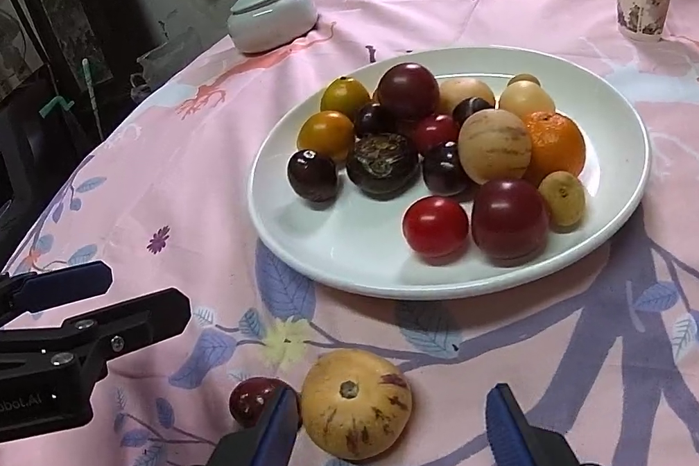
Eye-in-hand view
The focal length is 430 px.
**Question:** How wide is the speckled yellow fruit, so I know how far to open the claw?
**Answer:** approx. 4.5 cm

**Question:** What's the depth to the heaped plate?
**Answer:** approx. 19.7 cm

